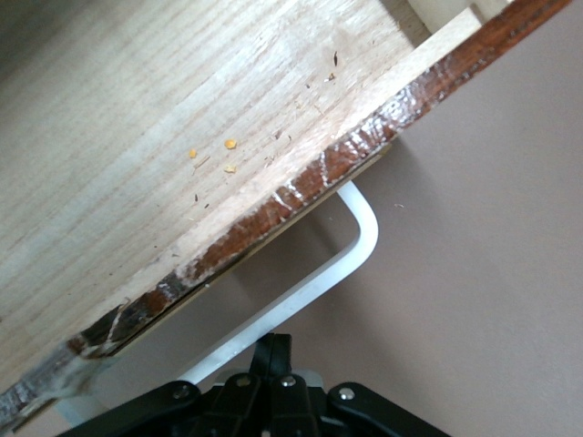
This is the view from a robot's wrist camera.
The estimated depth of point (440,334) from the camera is twenty-eight centimetres.
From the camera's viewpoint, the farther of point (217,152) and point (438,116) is point (438,116).
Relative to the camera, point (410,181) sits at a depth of twenty-eight centimetres.
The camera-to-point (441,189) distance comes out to twenty-eight centimetres.
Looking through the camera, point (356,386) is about eleven centimetres away.
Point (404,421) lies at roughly ten centimetres from the camera.
